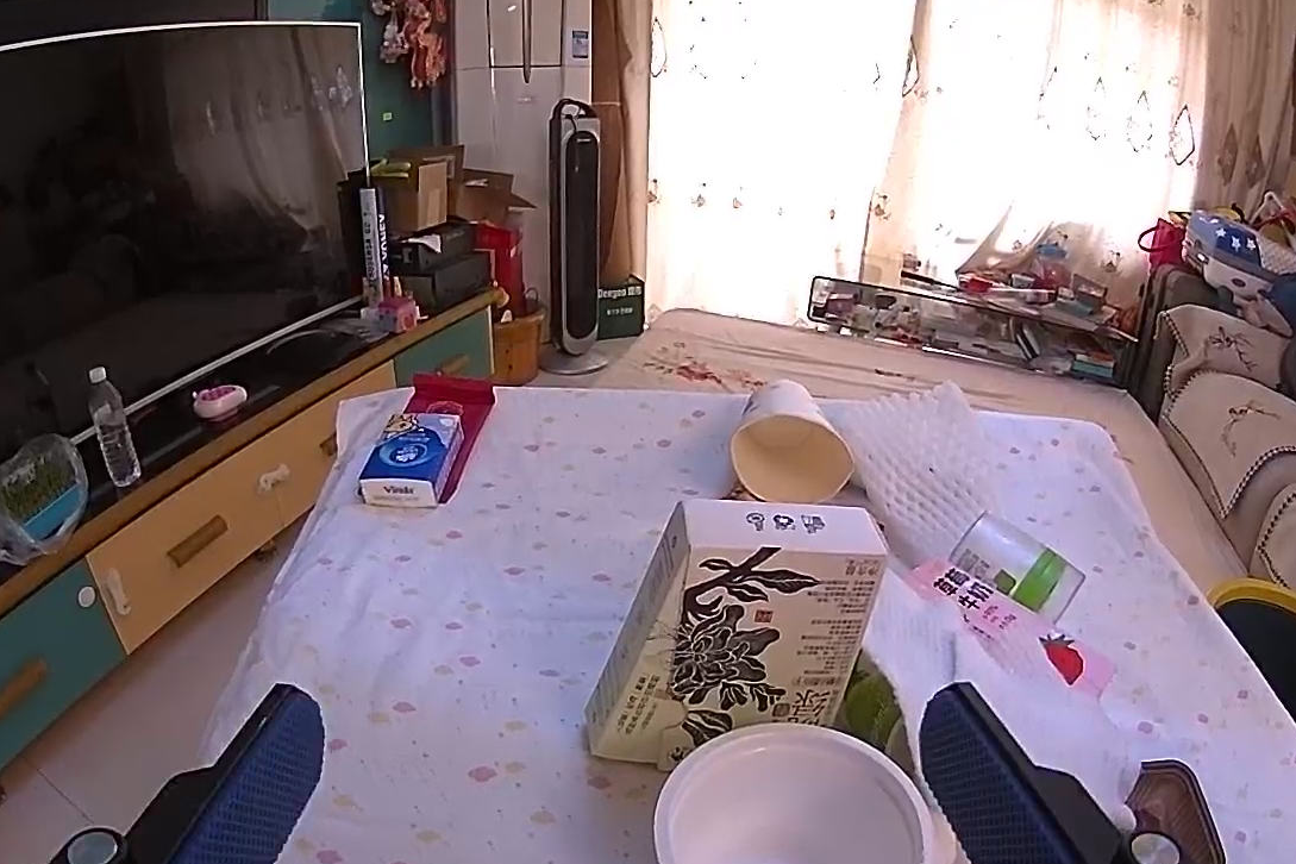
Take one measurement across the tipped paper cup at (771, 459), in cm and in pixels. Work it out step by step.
True span: about 7.1 cm
Opposite edges: (737, 484), (828, 420)
Span in the image = sqrt((828 - 737)^2 + (484 - 420)^2) = 111 px
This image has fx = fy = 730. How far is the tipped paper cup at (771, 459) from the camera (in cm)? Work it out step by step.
Distance from the camera = focal length * true span / span in the image = 730 * 7.1 / 111 = 46.7 cm
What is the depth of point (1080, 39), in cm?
195.0
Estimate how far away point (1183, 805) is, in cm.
22.9
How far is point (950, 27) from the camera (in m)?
2.150
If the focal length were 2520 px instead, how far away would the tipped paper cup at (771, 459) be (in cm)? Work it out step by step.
Distance from the camera = focal length * true span / span in the image = 2520 * 7.1 / 111 = 161.2 cm
